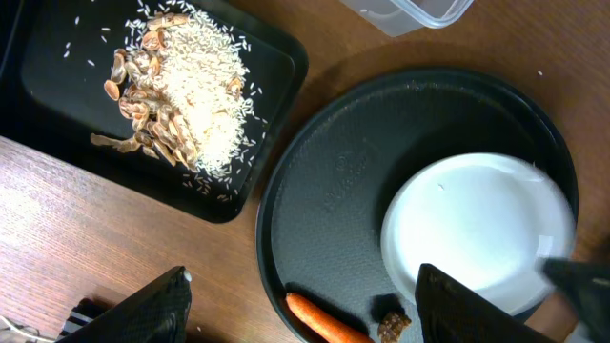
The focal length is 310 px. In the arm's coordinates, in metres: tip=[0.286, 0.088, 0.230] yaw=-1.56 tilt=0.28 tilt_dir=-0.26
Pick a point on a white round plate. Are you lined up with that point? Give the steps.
White round plate: pixel (479, 218)
Going straight down, the gripper lands at: (288, 163)
Gap right in the picture ≈ 0.221 m
Gap up in the picture ≈ -0.067 m
Picture right, in the arm's axes = (cos(yaw), sin(yaw)) = (cos(-1.56), sin(-1.56)) = (0.011, -1.000)
Picture up, in the arm's axes = (-sin(yaw), cos(yaw)) = (1.000, 0.011)
Move = gap right × picture right + gap up × picture up = 0.221 × (0.011, -1.000) + (-0.067) × (1.000, 0.011) = (-0.065, -0.222) m
Target = tip + move = (0.286, 0.088) + (-0.065, -0.222) = (0.221, -0.134) m
Distance to move = √((-0.065)² + (-0.222)²) = 0.231 m
Lined up (within 0.02 m)? 0.231 ≥ 0.02, so no
